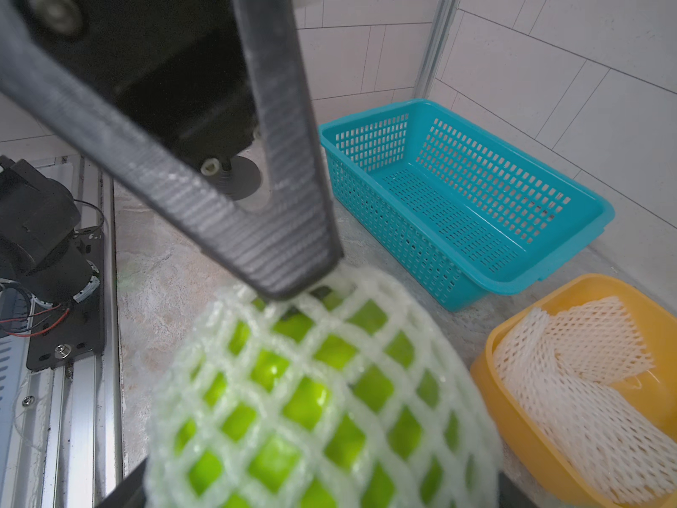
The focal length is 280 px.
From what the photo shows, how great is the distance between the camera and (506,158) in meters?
0.479

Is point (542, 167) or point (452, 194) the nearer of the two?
point (542, 167)

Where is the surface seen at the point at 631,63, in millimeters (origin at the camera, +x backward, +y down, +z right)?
(-457, -250, 411)

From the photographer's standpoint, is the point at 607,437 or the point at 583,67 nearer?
the point at 607,437

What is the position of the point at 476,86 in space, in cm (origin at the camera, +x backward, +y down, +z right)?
(-65.9, -33.3, 29.3)

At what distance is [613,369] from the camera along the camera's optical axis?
1.166 feet

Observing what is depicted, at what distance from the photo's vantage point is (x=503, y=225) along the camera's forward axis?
1.653 feet

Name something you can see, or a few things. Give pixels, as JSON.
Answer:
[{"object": "white foam net", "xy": [317, 374]}]

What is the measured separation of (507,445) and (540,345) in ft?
0.338

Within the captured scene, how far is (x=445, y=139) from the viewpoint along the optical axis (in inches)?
21.54

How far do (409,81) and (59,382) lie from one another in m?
0.854

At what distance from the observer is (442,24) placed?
67.0 centimetres

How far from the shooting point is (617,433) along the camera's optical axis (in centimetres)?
26.6

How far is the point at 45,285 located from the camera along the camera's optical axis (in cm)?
28.8

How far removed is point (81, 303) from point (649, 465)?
1.929 ft

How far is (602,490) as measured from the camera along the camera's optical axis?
23.8cm

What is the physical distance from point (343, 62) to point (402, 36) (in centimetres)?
14.5

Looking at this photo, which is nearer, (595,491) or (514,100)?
(595,491)
